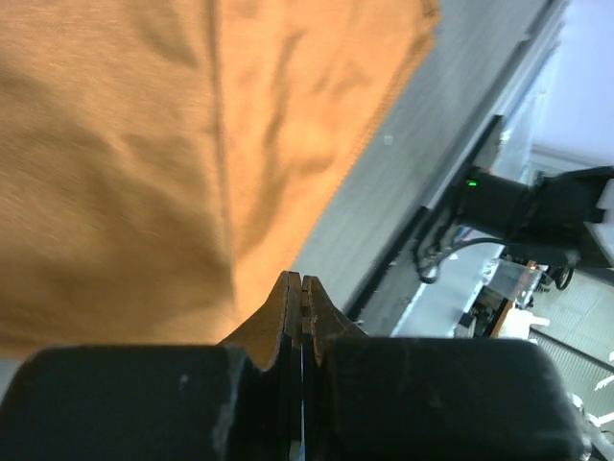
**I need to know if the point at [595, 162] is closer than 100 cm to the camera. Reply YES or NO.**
YES

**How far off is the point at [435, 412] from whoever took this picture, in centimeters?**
3.0 cm

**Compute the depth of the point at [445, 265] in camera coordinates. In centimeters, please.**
50.7 cm

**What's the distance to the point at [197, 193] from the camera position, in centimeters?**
14.4 cm

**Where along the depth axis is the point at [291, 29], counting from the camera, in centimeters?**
15.1 cm

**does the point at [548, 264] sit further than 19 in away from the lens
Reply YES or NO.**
NO

